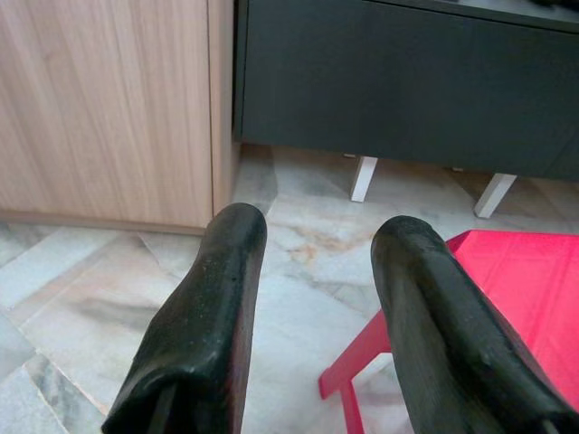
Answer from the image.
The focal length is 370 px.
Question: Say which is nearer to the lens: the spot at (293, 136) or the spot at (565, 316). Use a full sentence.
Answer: From the camera's viewpoint, the closer of the spot at (293, 136) and the spot at (565, 316) is the spot at (565, 316).

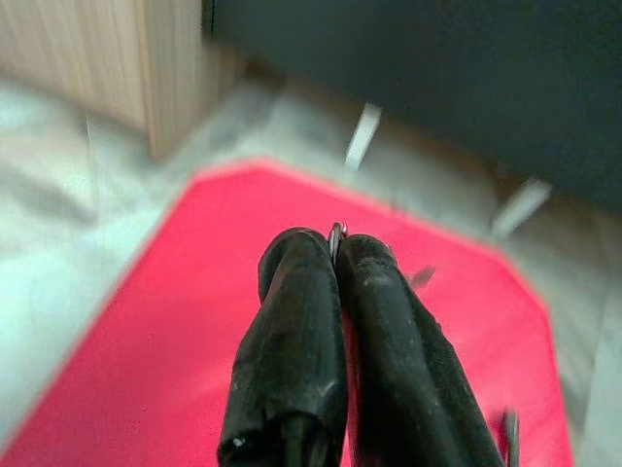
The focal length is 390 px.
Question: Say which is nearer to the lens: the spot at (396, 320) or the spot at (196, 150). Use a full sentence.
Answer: From the camera's viewpoint, the closer of the spot at (396, 320) and the spot at (196, 150) is the spot at (396, 320).

